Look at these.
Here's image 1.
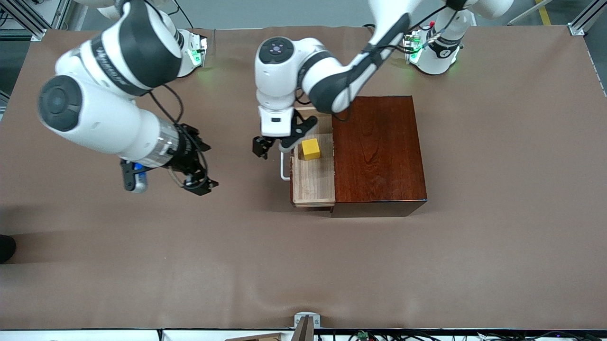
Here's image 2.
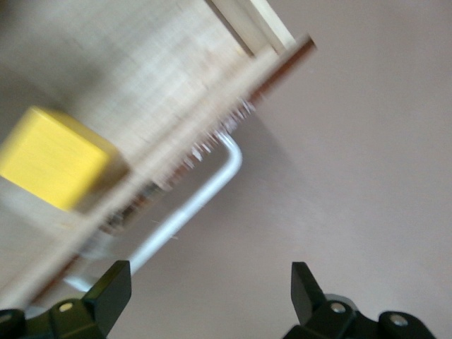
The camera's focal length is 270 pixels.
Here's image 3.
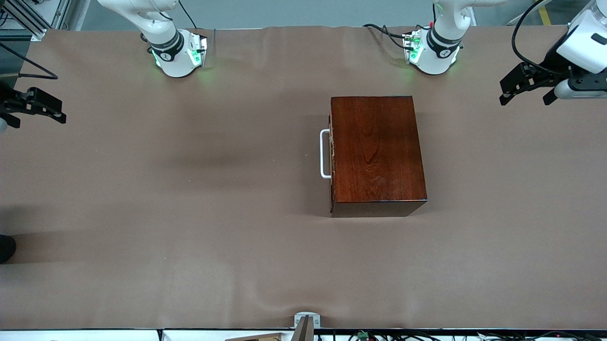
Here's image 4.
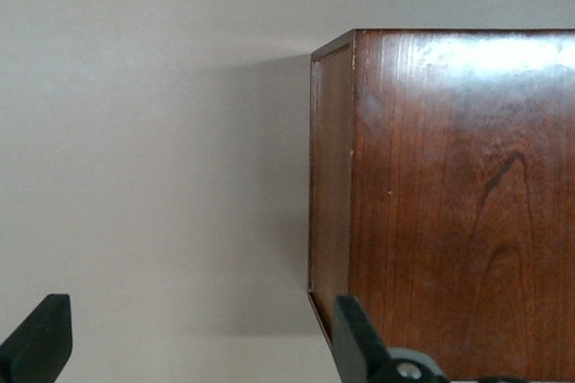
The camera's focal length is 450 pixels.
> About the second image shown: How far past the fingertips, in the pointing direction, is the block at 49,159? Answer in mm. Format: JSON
{"result_mm": 15}
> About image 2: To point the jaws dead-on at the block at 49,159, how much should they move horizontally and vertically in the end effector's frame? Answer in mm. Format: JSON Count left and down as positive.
{"left_mm": 104, "down_mm": -70}
